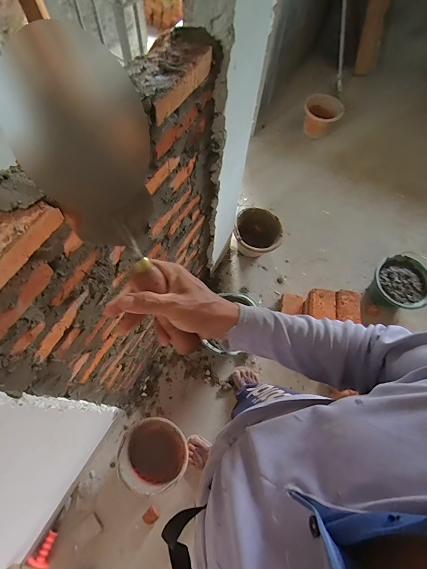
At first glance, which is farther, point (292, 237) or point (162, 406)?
point (292, 237)

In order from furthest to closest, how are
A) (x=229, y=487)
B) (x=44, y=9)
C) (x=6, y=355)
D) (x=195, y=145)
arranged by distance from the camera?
1. (x=44, y=9)
2. (x=195, y=145)
3. (x=6, y=355)
4. (x=229, y=487)

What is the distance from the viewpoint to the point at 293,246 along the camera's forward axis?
1598mm

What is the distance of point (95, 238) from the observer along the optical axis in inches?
13.67

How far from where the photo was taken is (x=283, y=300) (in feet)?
4.694

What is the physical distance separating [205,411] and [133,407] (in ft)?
0.996

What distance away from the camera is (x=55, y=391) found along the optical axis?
69.0 cm

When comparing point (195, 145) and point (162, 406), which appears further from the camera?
point (162, 406)

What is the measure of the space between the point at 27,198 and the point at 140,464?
3.407ft

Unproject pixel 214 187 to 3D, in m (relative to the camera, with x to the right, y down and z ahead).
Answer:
(0.004, -0.295, 0.915)

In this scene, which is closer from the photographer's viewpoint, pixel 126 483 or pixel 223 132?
pixel 223 132

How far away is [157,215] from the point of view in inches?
27.84

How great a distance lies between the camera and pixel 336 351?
1.208ft

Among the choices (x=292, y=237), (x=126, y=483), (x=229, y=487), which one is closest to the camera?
(x=229, y=487)

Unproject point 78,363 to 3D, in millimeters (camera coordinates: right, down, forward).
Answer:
(-324, 189, 727)

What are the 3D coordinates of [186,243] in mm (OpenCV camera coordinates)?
(-87, -135, 987)

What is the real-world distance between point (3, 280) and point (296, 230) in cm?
144.6

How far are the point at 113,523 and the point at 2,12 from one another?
5.614 feet

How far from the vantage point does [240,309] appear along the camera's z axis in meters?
0.355

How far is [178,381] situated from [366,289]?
1021mm

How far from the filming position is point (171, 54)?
52.3cm

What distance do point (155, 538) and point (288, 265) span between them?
1259 millimetres

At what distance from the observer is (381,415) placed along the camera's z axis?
8.97 inches
